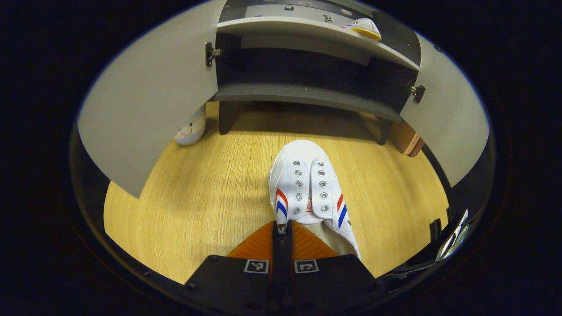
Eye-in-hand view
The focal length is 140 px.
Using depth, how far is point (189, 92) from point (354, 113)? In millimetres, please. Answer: That's roughly 551 millimetres.
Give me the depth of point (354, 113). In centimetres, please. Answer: Roughly 48.1 centimetres from the viewpoint.
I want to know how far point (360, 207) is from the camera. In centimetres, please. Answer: 23.1 centimetres from the camera.
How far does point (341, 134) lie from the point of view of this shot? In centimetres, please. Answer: About 37.5 centimetres from the camera.
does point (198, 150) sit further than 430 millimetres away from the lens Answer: No.
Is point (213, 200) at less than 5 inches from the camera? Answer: No.
